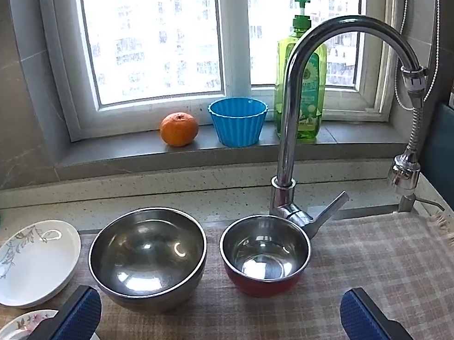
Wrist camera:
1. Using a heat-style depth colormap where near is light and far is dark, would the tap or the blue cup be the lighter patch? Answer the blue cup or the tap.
The tap.
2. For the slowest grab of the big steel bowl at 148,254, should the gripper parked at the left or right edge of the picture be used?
Right.
